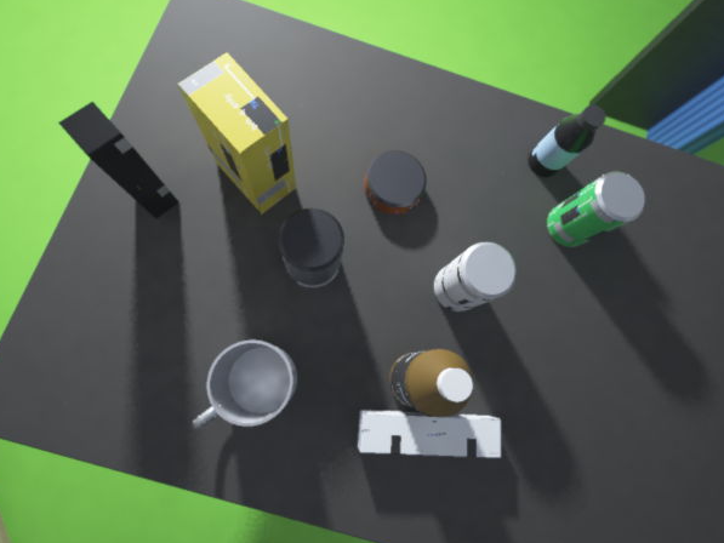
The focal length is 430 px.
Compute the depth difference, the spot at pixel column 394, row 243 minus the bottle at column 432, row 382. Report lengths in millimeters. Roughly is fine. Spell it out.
one hundred eighty-six millimetres
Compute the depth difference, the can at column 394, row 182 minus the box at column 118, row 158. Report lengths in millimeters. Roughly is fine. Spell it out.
one hundred forty-nine millimetres
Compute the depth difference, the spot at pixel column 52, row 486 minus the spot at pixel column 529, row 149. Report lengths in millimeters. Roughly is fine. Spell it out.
five hundred sixty-five millimetres
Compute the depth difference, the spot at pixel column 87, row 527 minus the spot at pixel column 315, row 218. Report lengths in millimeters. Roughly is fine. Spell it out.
seven hundred twenty-six millimetres
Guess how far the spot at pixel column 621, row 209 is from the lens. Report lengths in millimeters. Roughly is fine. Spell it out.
five hundred twelve millimetres
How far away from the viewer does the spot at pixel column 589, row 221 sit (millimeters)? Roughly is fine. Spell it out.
five hundred forty-two millimetres
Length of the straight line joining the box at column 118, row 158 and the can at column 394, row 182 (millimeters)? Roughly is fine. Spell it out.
three hundred twenty-six millimetres
